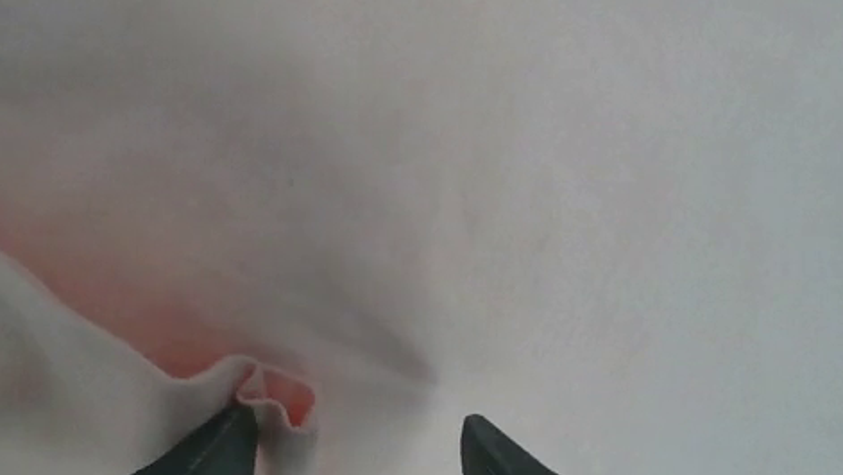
sideways move needed to align with the cloth at pixel (584, 176), in centimeters?
Right: 4.9 cm.

What's the approach-axis offset to the cloth at pixel (584, 176) from the fingertips, in centimeters?
Around 4.0 cm.

